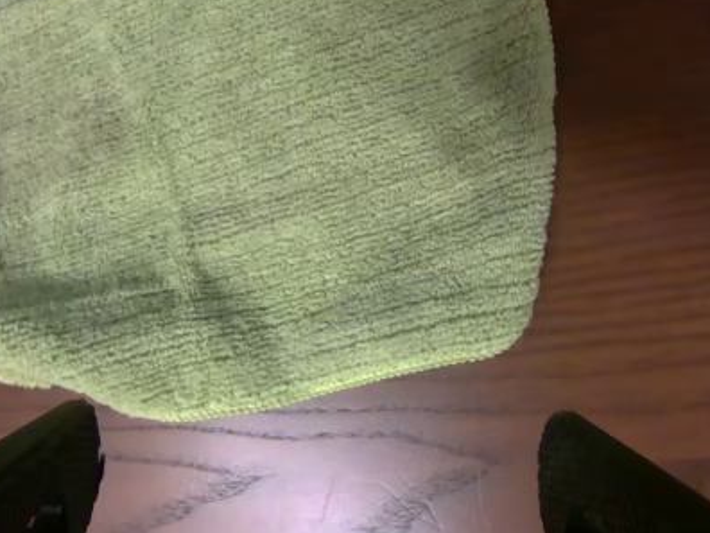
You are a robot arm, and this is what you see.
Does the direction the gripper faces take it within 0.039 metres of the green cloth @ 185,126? No.
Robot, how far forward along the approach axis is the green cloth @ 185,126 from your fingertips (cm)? 14.4 centimetres.
